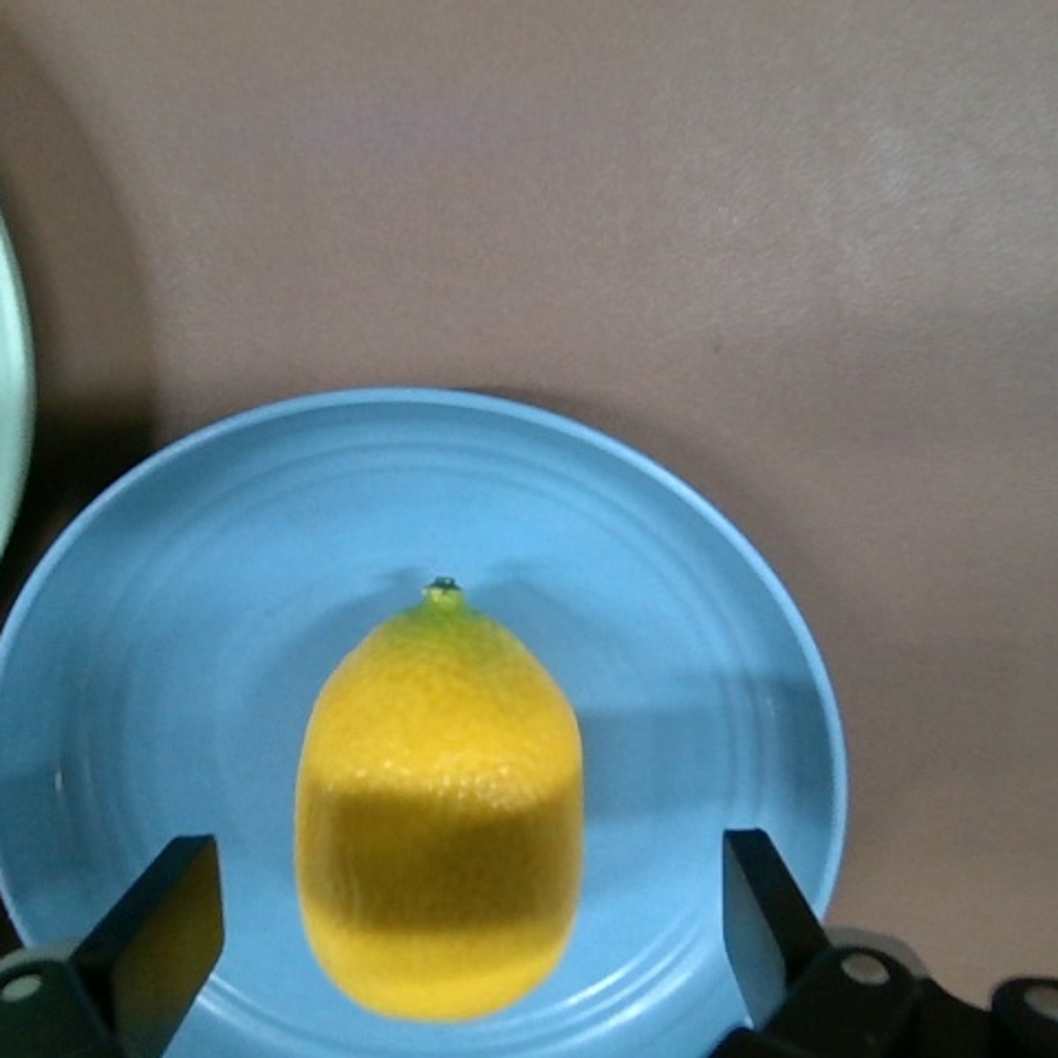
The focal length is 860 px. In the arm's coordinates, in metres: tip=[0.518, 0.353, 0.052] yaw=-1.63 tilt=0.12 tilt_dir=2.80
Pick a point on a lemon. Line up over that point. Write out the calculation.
Lemon: pixel (439, 792)
Where the gripper would land: (473, 843)
Offset right in the picture ≈ -0.005 m
Offset up in the picture ≈ 0.016 m
Picture right, in the arm's axes = (cos(yaw), sin(yaw)) = (cos(-1.63), sin(-1.63)) = (-0.059, -0.998)
Picture up, in the arm's axes = (-sin(yaw), cos(yaw)) = (0.998, -0.059)
Move = offset right · picture right + offset up · picture up = -0.005 · (-0.059, -0.998) + 0.016 · (0.998, -0.059) = (0.016, 0.004) m
Goal = tip + move = (0.518, 0.353) + (0.016, 0.004) = (0.534, 0.357) m
Length of the move = √(0.016² + 0.004²) = 0.016 m
Already lined up (within 0.02 m)? 0.016 < 0.02, so yes
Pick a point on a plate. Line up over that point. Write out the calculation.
Plate: pixel (175, 638)
Where the gripper would land: (473, 843)
Offset right in the picture ≈ -0.072 m
Offset up in the picture ≈ 0.028 m
Picture right, in the arm's axes = (cos(yaw), sin(yaw)) = (cos(-1.63), sin(-1.63)) = (-0.059, -0.998)
Picture up, in the arm's axes = (-sin(yaw), cos(yaw)) = (0.998, -0.059)
Move = offset right · picture right + offset up · picture up = -0.072 · (-0.059, -0.998) + 0.028 · (0.998, -0.059) = (0.032, 0.070) m
Goal = tip + move = (0.518, 0.353) + (0.032, 0.070) = (0.550, 0.423) m
Length of the move = √(0.032² + 0.070²) = 0.077 m
Already lined up (within 0.02 m)? 0.077 ≥ 0.02, so no
